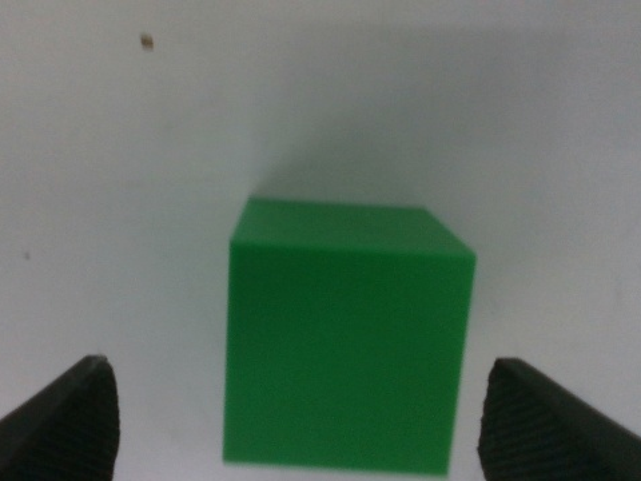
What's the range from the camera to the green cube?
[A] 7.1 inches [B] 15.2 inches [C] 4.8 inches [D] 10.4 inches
[C]
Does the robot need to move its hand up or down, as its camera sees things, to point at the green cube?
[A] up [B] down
[A]
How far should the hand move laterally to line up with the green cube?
Right: 0.4 inches
